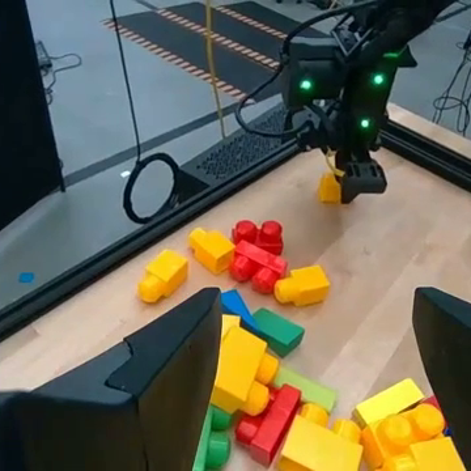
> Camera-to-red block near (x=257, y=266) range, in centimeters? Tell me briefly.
Roughly 49.1 centimetres.
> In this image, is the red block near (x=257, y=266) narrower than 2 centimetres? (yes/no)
No
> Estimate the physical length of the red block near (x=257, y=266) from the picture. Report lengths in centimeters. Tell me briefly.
around 5.8 centimetres
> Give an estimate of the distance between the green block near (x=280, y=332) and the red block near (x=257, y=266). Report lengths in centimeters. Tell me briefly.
About 8.7 centimetres.
